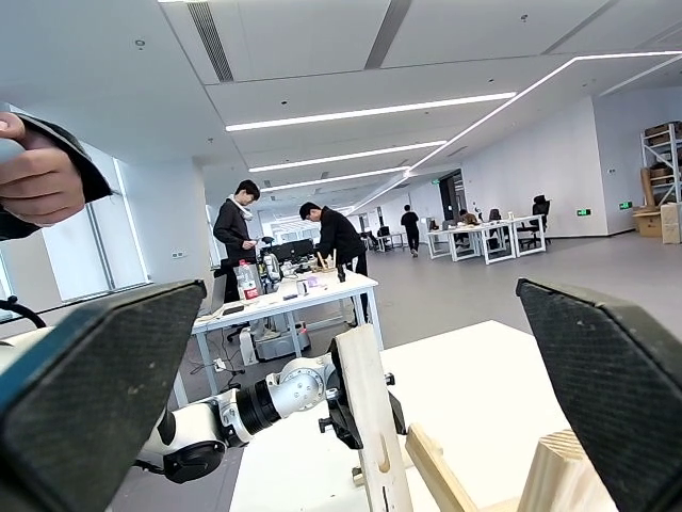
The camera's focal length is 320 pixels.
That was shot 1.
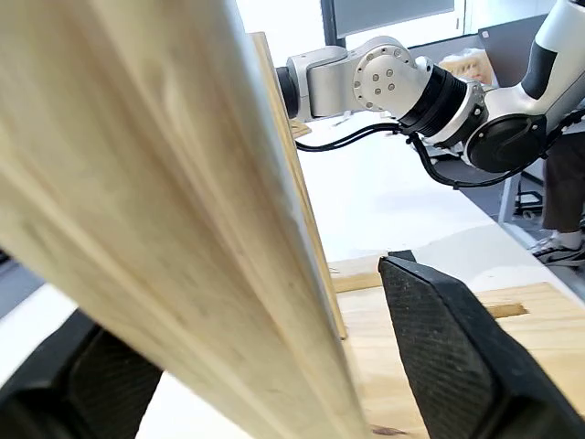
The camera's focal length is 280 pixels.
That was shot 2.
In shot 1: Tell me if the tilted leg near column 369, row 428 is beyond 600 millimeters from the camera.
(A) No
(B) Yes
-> (A) No
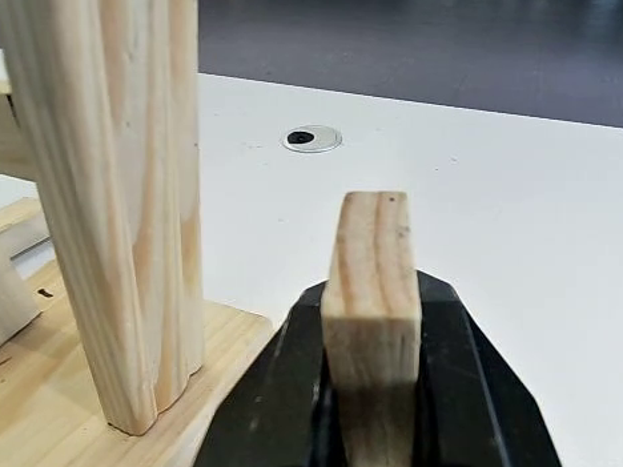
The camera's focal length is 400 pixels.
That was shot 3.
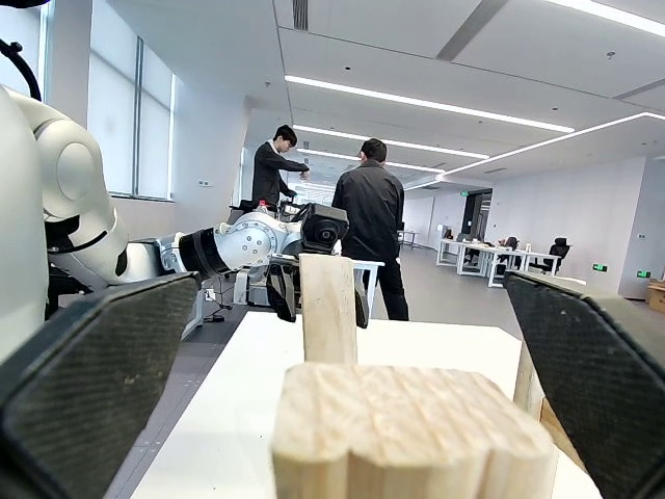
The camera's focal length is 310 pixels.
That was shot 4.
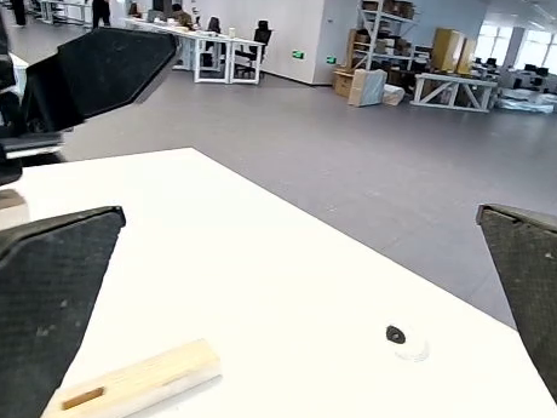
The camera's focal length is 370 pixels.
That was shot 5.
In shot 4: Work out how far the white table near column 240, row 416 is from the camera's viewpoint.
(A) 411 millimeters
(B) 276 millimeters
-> (A) 411 millimeters
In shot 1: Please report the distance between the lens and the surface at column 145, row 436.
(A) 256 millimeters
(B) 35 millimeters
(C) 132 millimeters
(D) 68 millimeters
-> (D) 68 millimeters
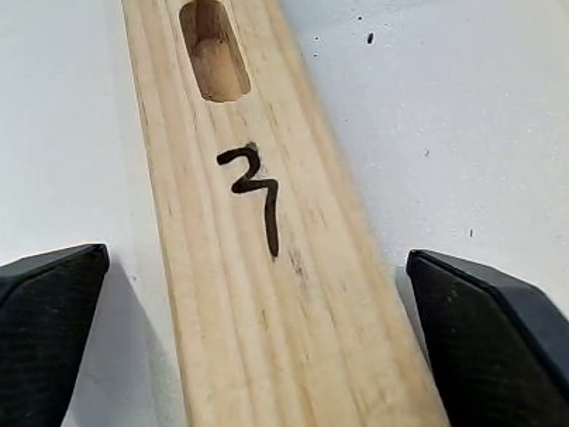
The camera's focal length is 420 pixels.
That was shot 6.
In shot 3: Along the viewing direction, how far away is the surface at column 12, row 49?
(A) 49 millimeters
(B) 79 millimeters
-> (B) 79 millimeters
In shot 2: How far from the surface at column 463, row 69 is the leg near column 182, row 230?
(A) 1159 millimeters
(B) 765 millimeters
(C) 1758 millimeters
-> (A) 1159 millimeters
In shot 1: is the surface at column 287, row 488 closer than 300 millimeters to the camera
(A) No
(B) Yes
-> (A) No
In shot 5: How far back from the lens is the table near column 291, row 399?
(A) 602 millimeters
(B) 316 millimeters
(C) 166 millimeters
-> (B) 316 millimeters
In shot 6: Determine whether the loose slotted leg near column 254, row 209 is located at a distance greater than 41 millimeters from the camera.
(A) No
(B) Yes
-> (B) Yes
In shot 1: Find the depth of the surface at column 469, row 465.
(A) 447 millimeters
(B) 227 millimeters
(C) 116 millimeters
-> (A) 447 millimeters
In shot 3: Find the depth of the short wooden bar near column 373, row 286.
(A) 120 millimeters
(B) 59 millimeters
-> (B) 59 millimeters
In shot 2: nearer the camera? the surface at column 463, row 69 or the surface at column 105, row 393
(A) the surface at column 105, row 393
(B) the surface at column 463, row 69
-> (A) the surface at column 105, row 393
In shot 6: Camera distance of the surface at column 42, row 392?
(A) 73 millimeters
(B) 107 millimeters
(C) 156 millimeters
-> (A) 73 millimeters
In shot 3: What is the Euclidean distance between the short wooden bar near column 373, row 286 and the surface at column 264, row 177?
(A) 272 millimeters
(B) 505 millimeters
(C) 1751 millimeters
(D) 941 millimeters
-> (A) 272 millimeters
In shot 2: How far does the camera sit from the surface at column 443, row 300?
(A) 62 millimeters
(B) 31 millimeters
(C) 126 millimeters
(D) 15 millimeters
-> (A) 62 millimeters
